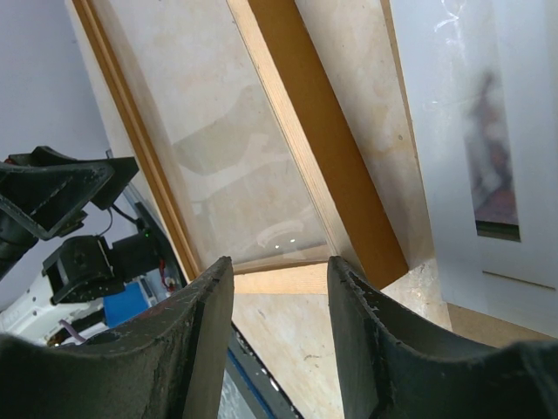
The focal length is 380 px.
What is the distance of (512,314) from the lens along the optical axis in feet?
0.353

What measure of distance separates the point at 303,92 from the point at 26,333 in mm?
599

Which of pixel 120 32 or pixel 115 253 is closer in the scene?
pixel 120 32

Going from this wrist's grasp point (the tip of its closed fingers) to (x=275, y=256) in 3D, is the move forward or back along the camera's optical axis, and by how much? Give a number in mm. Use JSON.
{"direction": "forward", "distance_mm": 97}

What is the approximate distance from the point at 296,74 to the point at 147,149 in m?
0.321

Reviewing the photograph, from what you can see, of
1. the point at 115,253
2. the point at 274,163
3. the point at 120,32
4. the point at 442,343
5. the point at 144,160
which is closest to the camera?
the point at 442,343

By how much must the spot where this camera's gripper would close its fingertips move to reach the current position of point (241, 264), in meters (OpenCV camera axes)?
(-0.032, 0.023, 0.163)

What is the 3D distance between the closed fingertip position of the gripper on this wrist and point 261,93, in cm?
9.2

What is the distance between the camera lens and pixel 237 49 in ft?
0.645

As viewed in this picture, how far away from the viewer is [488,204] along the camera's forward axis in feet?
0.329

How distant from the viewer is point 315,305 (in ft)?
0.741

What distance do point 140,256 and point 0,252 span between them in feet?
0.648

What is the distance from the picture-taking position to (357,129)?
0.467 feet

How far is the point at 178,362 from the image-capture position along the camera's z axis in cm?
7.1

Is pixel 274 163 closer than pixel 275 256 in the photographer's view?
Yes

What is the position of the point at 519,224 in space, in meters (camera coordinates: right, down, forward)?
(0.062, 0.004, 0.095)

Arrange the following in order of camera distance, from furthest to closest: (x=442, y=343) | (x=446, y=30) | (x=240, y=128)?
1. (x=240, y=128)
2. (x=446, y=30)
3. (x=442, y=343)

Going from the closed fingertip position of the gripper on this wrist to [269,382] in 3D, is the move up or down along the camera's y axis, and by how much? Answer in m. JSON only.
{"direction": "down", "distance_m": 0.148}

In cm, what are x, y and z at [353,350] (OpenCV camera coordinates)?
(1.9, 3.6, 9.6)

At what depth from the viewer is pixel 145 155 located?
0.428 metres

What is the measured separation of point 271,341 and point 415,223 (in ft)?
0.721

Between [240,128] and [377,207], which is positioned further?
[240,128]

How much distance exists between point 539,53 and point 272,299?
236 millimetres

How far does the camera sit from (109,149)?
783 mm

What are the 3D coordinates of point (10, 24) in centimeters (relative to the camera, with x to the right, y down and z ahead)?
(-43.0, -29.7, 61.2)

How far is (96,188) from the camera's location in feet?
1.160

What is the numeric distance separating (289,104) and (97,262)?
474mm
